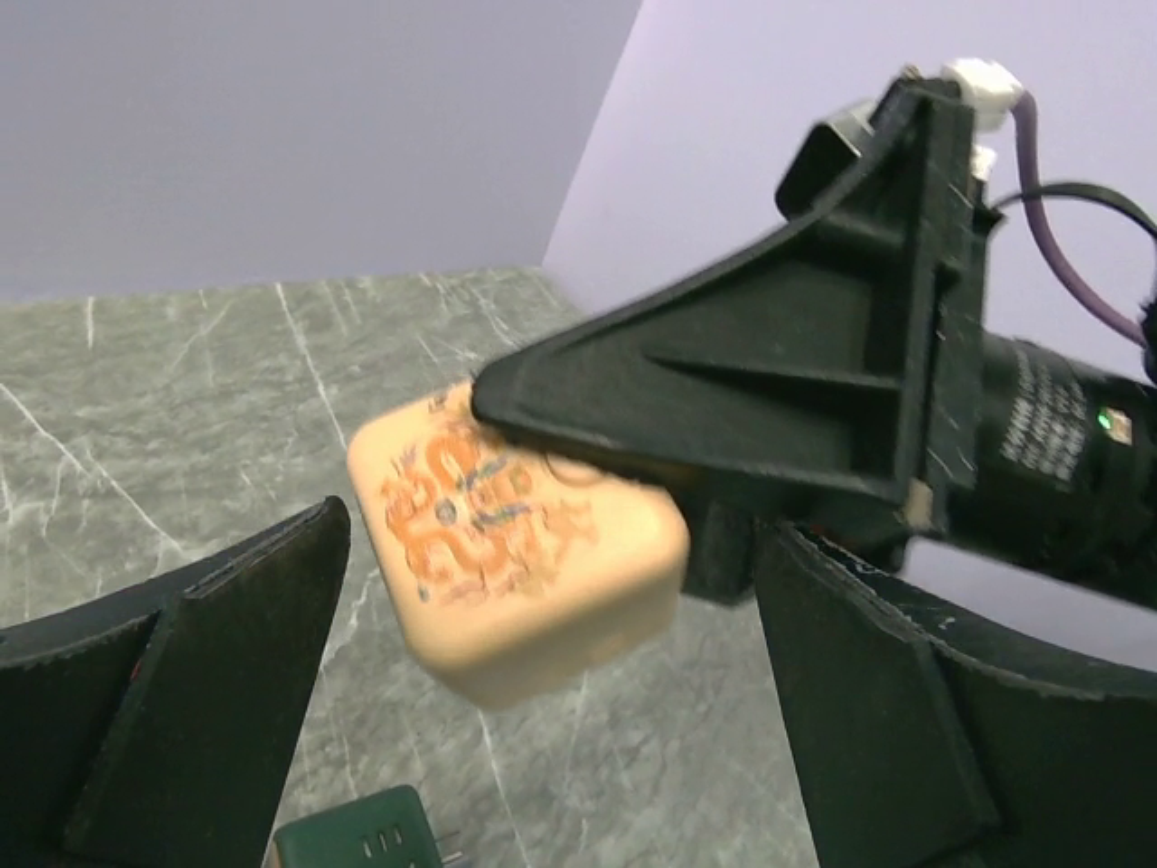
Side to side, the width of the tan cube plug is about 2.0 in.
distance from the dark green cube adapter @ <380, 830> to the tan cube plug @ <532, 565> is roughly 8.2 in
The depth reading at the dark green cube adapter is 10.9 in.
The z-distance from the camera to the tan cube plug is 5.1 in.
